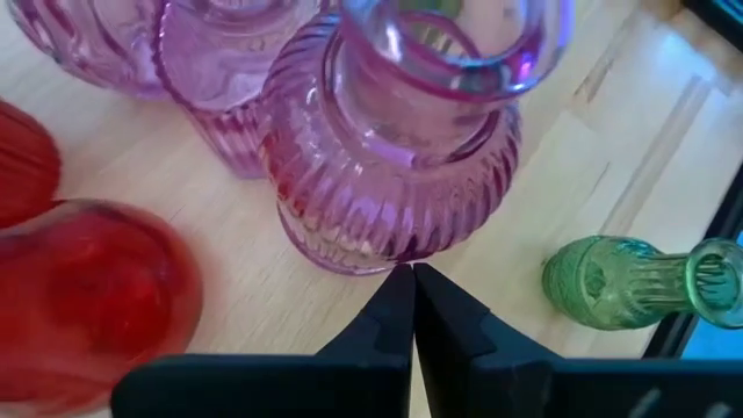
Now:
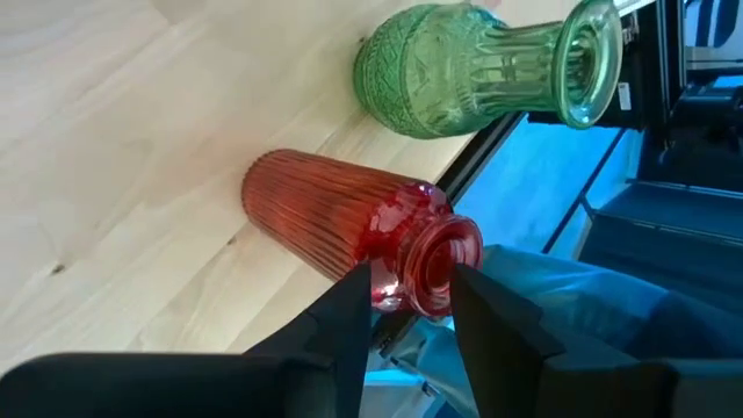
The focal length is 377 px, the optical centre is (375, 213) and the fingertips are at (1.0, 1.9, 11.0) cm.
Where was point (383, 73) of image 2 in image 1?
[565, 285]
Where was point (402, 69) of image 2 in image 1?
[578, 282]
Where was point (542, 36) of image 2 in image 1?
[675, 262]
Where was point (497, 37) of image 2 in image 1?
[645, 262]
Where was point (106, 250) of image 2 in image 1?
out of view
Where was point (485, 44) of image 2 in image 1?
[638, 267]
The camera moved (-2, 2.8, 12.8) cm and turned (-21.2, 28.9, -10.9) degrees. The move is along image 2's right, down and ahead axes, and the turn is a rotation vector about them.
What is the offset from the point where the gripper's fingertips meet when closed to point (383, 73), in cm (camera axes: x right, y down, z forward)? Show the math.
In image 1: (565, 285)
Lens distortion: small
With the camera's turn undone = (565, 285) rotated by (21.2, -28.9, 10.9) degrees = (357, 155)
Parallax in y = 155 - 73 = 82 px
Pixels from centre = 155 - 213 = -58 px
Depth = (focal length * move down - pixels from centre * move ahead) / parallax = (377 * 2.8 - (-58) * 12.8) / 82 = (1055.6 - (-742.4)) / 82 = 1798 / 82 = 21.9 cm
Right of the camera = (x - centre x) * depth / focal length = (383 - 375) * 21.9 / 377 = 0.5 cm
Down from the camera = (y - centre y) * depth / focal length = (73 - 213) * 21.9 / 377 = -8.1 cm
From the fingertips = (right, down, depth) - fingertips = (0.5, -8.1, 21.9) - (1.0, 1.9, 11.0) = (-0.5, -10.0, 10.9) cm
Between the fingers? no
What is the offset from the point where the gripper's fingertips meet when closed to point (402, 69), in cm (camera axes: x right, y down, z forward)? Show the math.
In image 1: (578, 282)
Lens distortion: small
With the camera's turn undone = (578, 282) rotated by (21.2, -28.9, 10.9) degrees = (368, 155)
Parallax in y = 155 - 69 = 86 px
Pixels from centre = 155 - 213 = -58 px
Depth = (focal length * move down - pixels from centre * move ahead) / parallax = (377 * 2.8 - (-58) * 12.8) / 86 = (1055.6 - (-742.4)) / 86 = 1798 / 86 = 20.9 cm
Right of the camera = (x - centre x) * depth / focal length = (402 - 375) * 20.9 / 377 = 1.5 cm
Down from the camera = (y - centre y) * depth / focal length = (69 - 213) * 20.9 / 377 = -8.0 cm
From the fingertips = (right, down, depth) - fingertips = (1.5, -8.0, 20.9) - (1.0, 1.9, 11.0) = (0.5, -9.9, 9.9) cm
Between the fingers? no
